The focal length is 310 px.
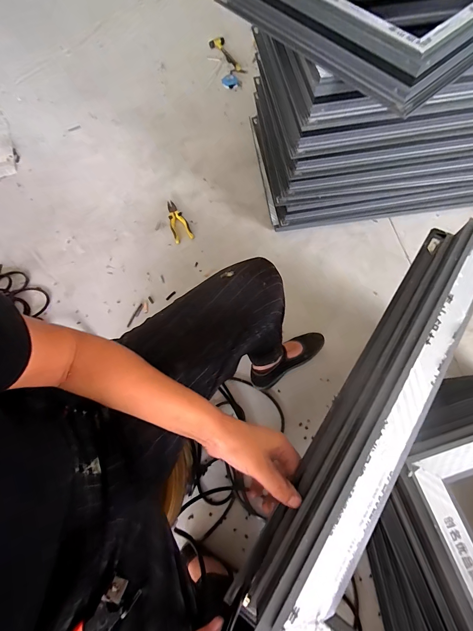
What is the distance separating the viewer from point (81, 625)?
35.7 cm

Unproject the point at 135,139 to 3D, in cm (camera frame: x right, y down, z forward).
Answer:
(-43.8, -76.4, 134.3)

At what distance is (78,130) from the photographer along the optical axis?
51.76 inches

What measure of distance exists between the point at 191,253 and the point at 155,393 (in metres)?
0.821

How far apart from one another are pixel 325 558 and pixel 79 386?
1.054 feet

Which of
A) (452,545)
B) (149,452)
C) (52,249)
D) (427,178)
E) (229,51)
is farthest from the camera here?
(229,51)

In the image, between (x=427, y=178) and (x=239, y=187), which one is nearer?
(x=427, y=178)

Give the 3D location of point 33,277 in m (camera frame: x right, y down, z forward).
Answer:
(-0.705, -0.131, 1.074)

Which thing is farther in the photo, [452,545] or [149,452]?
[149,452]

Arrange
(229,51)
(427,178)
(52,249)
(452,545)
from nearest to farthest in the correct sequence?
(452,545), (427,178), (52,249), (229,51)

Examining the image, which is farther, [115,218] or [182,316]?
[115,218]

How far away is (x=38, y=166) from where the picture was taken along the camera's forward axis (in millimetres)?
1233

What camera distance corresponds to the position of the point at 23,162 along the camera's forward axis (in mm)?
1244

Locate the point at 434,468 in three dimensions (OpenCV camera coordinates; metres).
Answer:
(0.231, 0.178, 0.359)

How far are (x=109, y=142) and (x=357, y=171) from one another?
1057mm

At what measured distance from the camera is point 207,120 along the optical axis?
1.287 m

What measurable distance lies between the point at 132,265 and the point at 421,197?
1.038m

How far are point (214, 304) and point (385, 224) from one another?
94.8 cm

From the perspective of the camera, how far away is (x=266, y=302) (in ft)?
1.660

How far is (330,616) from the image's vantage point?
0.841 feet

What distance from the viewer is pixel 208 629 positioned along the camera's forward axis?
0.953 ft

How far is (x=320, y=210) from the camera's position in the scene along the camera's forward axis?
1.057 metres

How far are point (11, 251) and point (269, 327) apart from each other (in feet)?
3.513
